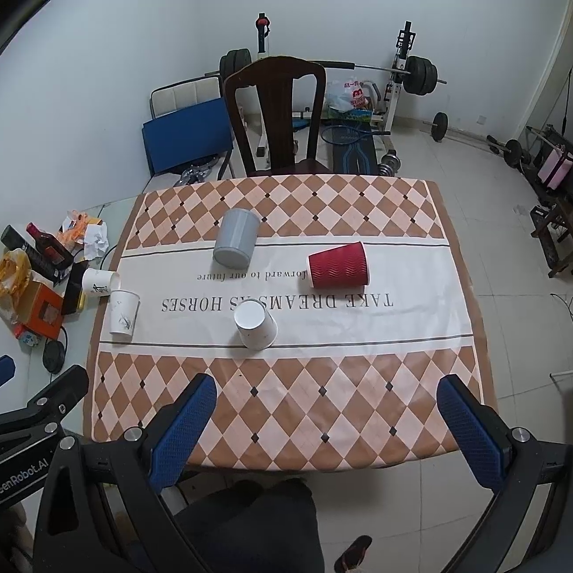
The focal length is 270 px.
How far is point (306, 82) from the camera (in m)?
1.68
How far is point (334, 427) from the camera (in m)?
0.43
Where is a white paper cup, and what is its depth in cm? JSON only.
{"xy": [255, 325], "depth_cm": 41.1}
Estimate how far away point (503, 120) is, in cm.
187.2
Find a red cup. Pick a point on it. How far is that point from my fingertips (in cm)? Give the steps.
Where the fingertips would meet: pixel (328, 374), depth ≈ 12.9 cm
Red cup: pixel (341, 267), depth ≈ 48.4 cm
Forward = object depth - fingertip depth = 48.4 - 12.9 = 35.5 cm
Right of the fingertips ≈ 2.6 cm
Down from the fingertips ≈ -9.3 cm
Total distance = sqrt(forward^2 + right^2 + down^2) = sqrt(35.5^2 + 2.6^2 + (-9.3)^2) = 36.8 cm
